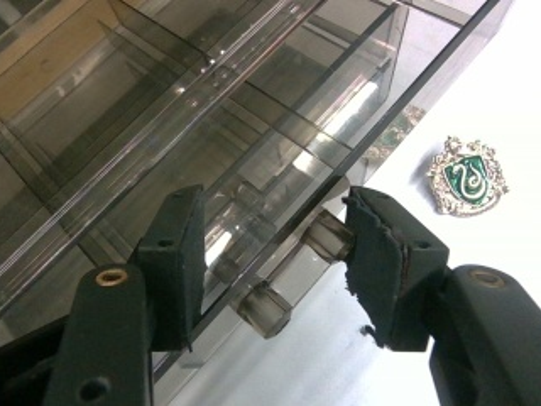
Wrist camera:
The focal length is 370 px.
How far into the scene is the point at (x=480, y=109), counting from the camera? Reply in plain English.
Along the camera's viewing axis, the point at (x=480, y=109) is 205mm out.
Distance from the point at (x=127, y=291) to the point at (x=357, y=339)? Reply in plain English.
A string stretched from the point at (x=357, y=339) to the point at (x=127, y=291) would measure 131mm.
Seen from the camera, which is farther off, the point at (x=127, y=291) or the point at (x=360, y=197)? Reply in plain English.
Between the point at (x=127, y=291) and the point at (x=360, y=197), the one lying at greater depth is the point at (x=360, y=197).
